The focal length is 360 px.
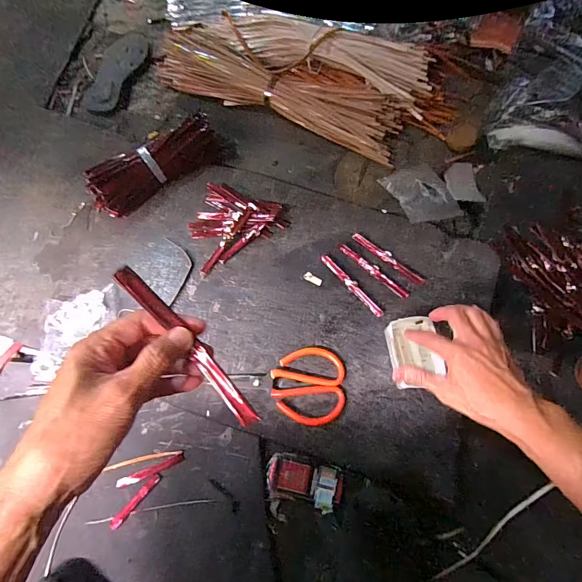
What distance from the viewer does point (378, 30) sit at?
72.0 cm

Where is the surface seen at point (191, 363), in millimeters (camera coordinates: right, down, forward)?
(-78, 56, 284)

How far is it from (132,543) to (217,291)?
1.275 ft

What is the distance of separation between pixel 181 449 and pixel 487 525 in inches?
18.10

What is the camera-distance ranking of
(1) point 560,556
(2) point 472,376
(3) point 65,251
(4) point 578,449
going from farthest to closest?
(3) point 65,251
(1) point 560,556
(2) point 472,376
(4) point 578,449

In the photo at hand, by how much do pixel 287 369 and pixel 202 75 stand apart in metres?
0.646

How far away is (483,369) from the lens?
1.249ft

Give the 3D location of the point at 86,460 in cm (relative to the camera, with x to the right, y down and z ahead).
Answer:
(-12.2, 10.2, 21.7)

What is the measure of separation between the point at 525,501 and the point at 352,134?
26.77 inches

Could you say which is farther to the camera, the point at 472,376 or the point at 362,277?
the point at 362,277

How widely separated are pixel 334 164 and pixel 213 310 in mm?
367

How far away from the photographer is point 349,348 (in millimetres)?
580

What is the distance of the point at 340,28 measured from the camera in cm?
71.3

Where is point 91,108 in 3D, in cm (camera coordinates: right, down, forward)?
(-42.9, -39.2, 77.8)

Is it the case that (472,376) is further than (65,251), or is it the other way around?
(65,251)

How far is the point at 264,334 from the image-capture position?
1.961 feet

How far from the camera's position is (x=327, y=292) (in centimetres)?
61.2

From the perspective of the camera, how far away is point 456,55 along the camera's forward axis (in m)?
0.770

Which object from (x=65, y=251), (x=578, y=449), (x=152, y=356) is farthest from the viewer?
(x=65, y=251)

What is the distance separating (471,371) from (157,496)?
0.476 metres

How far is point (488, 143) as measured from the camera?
70.2 centimetres

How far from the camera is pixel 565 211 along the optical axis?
2.066 ft

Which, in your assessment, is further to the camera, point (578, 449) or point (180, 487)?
point (180, 487)
